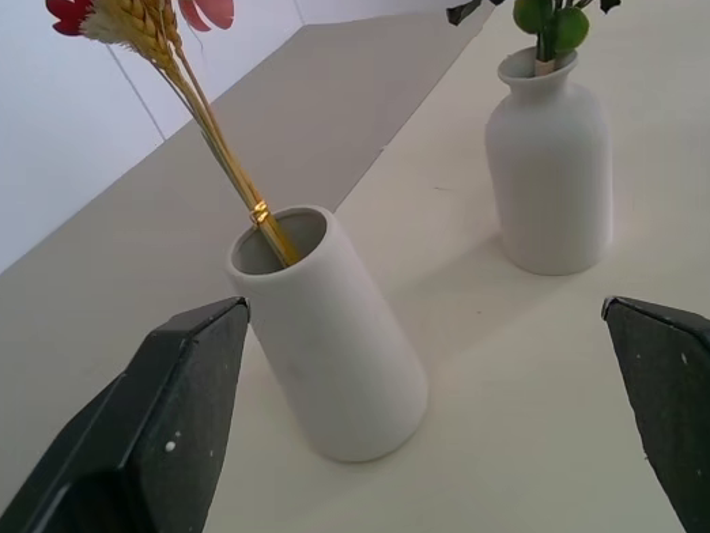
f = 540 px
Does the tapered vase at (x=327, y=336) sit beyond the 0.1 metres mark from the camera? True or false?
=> true
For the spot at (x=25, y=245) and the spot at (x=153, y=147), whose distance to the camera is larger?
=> the spot at (x=153, y=147)
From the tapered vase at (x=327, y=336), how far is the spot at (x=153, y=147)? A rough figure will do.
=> approximately 0.64 metres
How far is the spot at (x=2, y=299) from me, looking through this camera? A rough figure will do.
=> approximately 0.59 metres
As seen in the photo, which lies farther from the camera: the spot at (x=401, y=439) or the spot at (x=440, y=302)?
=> the spot at (x=440, y=302)
